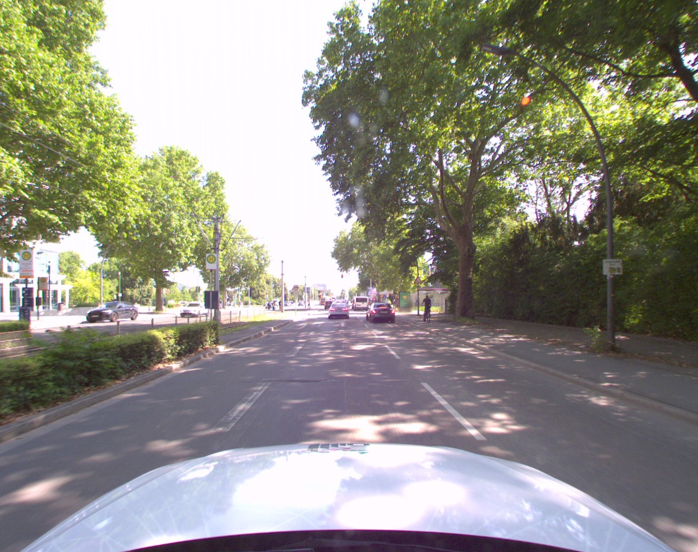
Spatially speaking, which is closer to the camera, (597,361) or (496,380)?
(496,380)

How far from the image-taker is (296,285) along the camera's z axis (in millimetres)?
38916

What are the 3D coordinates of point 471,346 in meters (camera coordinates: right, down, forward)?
(4.27, 2.45, 13.34)

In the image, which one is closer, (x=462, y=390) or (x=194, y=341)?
(x=462, y=390)

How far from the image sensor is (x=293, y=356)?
34.4 feet

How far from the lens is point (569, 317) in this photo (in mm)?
18106

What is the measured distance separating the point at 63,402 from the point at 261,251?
239 ft

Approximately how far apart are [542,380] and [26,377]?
887 cm

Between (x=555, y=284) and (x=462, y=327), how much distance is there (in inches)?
188

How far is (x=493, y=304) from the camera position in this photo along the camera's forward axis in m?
26.8

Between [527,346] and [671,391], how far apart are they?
5795 millimetres

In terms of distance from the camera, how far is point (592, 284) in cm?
1608

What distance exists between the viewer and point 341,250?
221 feet

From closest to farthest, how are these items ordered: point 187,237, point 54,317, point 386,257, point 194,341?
1. point 194,341
2. point 54,317
3. point 187,237
4. point 386,257

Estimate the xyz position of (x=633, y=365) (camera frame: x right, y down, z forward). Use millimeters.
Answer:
(6218, 1942, 8482)

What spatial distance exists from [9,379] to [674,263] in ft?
53.0

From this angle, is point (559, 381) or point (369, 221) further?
point (369, 221)

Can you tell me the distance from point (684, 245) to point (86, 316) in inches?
1738

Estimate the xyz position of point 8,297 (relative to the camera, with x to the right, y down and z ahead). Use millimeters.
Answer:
(-48743, 3097, 52068)

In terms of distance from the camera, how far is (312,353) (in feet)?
36.7

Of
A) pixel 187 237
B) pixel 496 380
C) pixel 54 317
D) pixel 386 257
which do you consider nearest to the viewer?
pixel 496 380

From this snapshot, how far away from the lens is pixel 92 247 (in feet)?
141

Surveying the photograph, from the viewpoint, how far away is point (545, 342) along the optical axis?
12.6 metres
